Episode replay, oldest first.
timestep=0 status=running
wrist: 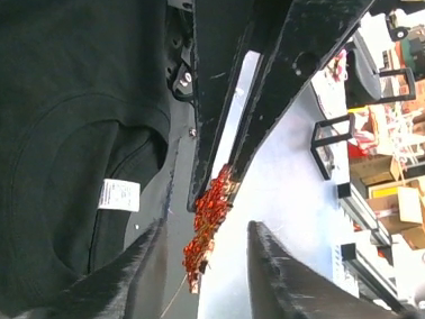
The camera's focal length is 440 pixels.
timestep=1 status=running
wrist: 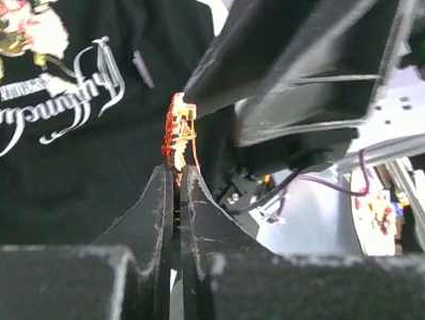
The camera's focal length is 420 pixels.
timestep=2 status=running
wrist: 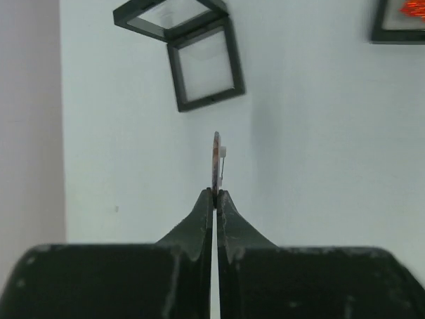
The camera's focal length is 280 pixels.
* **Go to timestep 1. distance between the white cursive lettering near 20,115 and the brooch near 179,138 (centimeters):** 22.4
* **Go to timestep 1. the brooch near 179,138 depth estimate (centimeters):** 13.6
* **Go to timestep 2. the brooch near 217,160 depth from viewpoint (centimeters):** 14.2
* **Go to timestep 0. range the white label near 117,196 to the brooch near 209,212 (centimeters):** 18.4
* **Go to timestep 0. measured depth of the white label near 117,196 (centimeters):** 33.2
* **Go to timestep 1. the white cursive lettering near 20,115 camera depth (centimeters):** 31.1
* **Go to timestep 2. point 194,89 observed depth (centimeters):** 26.2
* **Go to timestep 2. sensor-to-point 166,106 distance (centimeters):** 28.6
